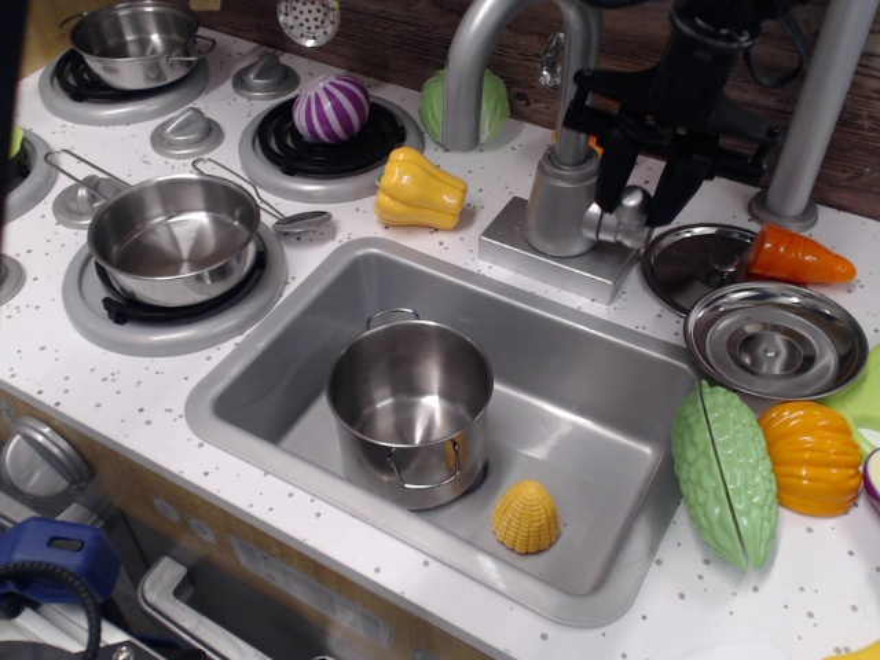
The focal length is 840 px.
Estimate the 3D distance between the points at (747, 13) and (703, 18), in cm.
1.8
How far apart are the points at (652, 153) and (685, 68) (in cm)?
5.2
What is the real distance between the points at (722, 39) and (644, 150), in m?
0.074
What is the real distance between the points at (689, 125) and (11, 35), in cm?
32.7
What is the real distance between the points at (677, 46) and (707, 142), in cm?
5.5
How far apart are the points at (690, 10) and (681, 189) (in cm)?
8.9
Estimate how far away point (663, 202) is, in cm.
42.9
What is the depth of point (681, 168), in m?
0.406
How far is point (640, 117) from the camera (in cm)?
41.8
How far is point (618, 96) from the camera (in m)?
0.395
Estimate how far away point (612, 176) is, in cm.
42.2
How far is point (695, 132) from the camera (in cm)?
41.7
